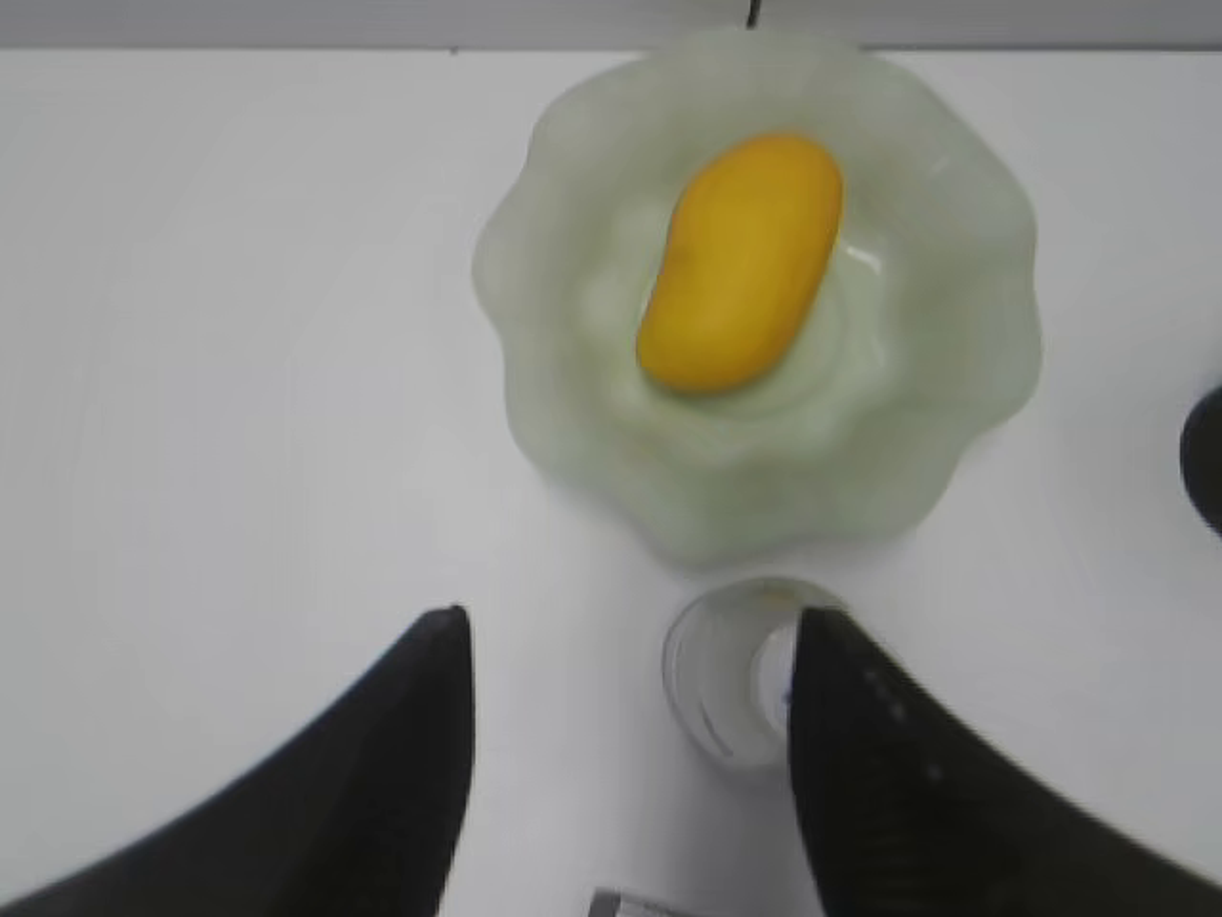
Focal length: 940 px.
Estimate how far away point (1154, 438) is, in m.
0.382
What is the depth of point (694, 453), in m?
0.373
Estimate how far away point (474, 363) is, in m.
0.392
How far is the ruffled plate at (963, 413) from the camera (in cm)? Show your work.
True span: about 19.8 cm
Edges: (494, 332), (1035, 246)
Apparent span = sqrt((1035 - 494)^2 + (332 - 246)^2) = 548 px
Depth = focal length * true span / apparent span = 940 * 19.8 / 548 = 34.0 cm
